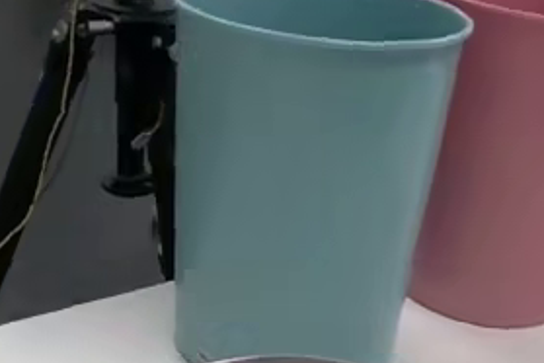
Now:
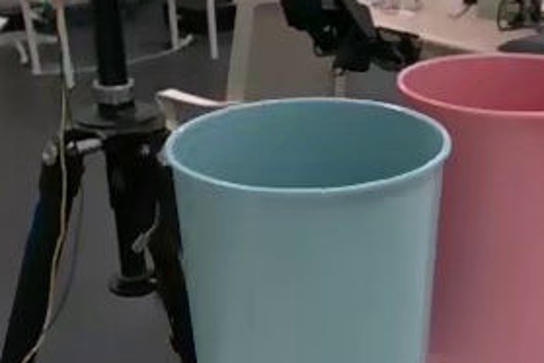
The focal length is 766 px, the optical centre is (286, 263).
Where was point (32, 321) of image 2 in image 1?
[18, 201]
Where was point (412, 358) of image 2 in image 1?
[397, 252]
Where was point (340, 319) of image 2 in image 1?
[328, 188]
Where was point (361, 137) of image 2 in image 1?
[380, 24]
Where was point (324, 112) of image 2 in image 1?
out of view
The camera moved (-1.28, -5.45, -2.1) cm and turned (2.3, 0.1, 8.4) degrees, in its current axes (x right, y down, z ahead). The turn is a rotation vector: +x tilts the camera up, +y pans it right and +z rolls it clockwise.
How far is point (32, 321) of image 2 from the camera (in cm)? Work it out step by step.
Match in image 1: (18, 201)
Lens distortion: small
With the camera's turn undone = (18, 201) rotated by (-2.3, -0.1, -8.4) degrees = (13, 272)
Shift in y = 272 - 321 = -49 px
Pixels from centre = 272 - 263 = 9 px
Depth = (focal length × move down - pixels from centre × move ahead) / shift = (766 × (-5.45) - 9 × (-2.1)) / (-49) = (-4174.7 - (-18.9)) / (-49) = -4155.8 / (-49) = 84.8 cm
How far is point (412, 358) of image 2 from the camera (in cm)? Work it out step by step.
Match in image 1: (397, 252)
Lens distortion: small
With the camera's turn undone = (397, 252) rotated by (-2.3, -0.1, -8.4) degrees = (395, 267)
Shift in y = 267 - 358 = -91 px
Pixels from centre = 267 - 263 = 4 px
Depth = (focal length × move down - pixels from centre × move ahead) / shift = (766 × (-5.45) - 4 × (-2.1)) / (-91) = (-4174.7 - (-8.4)) / (-91) = -4166.3 / (-91) = 45.8 cm
